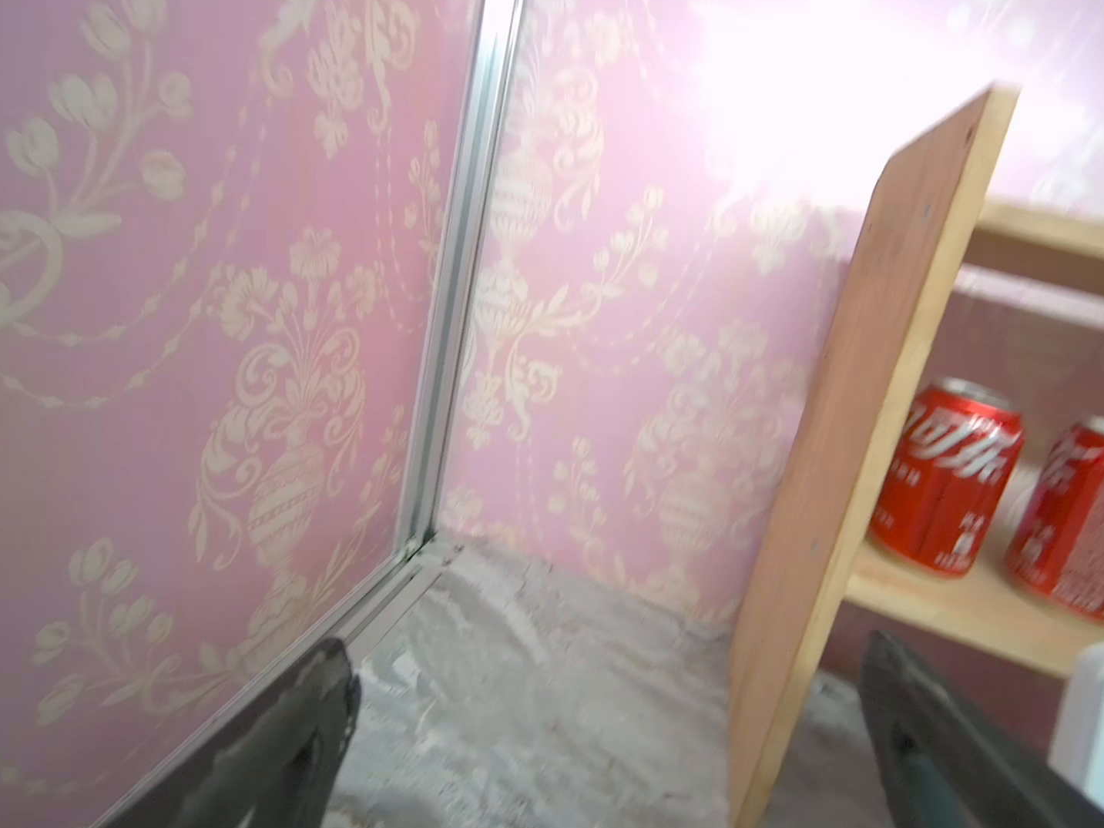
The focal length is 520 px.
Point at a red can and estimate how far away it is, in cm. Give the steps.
Position in the image: (960, 446)
Edges: (910, 561), (983, 388)
Apparent size = √((983 − 910)² + (561 − 388)²) = 188 px
Physical size ≈ 11.4 cm
Distance = focal length × physical size ÷ apparent size = 520 × 11.4 ÷ 188 = 31.5 cm
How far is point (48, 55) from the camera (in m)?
0.224
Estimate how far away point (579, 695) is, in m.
0.455
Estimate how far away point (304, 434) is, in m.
0.436
